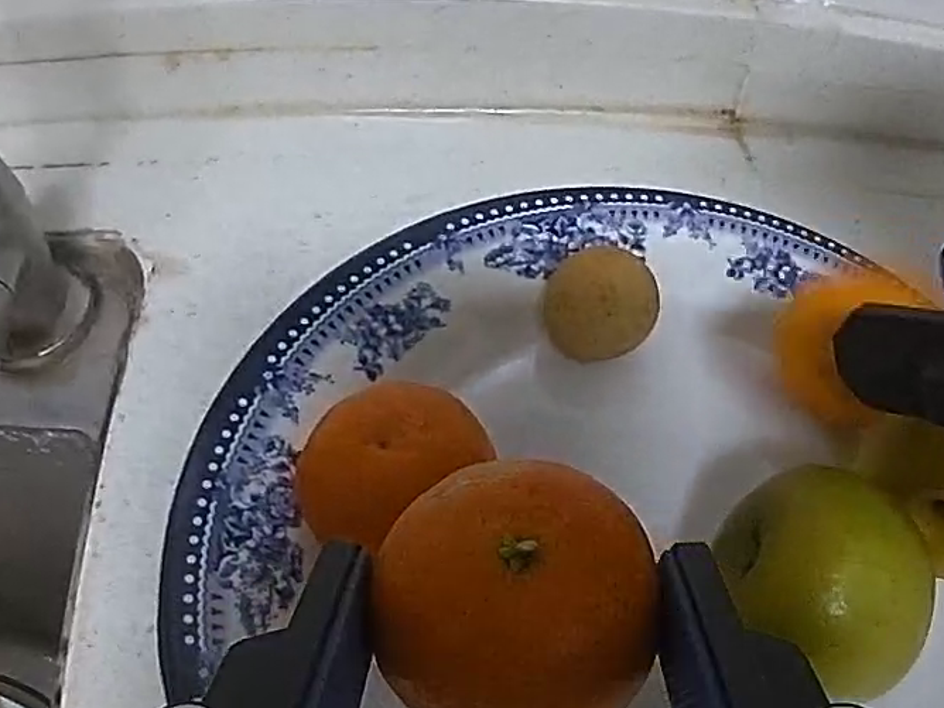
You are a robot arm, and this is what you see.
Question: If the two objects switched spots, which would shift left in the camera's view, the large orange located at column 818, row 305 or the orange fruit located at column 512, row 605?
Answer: the large orange

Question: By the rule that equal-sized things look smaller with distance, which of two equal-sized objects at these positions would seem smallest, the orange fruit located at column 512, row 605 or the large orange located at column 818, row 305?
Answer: the large orange

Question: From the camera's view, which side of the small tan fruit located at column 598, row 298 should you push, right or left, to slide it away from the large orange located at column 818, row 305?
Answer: right

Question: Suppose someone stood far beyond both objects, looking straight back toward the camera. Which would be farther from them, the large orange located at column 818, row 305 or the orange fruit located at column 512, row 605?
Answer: the orange fruit

